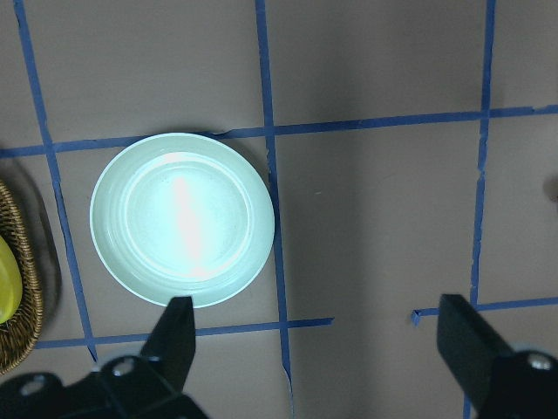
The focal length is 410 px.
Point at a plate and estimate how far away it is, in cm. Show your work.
Pixel: (183, 224)
Edges: (90, 220), (273, 220)
Size in pixels = 273 - 90 = 183 px
Physical size ≈ 19.7 cm
Depth = focal length · physical size / size in pixels = 410 · 19.7 / 183 = 44.1 cm
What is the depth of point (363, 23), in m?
0.420
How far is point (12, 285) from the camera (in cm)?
43.7
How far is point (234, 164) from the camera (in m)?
0.436
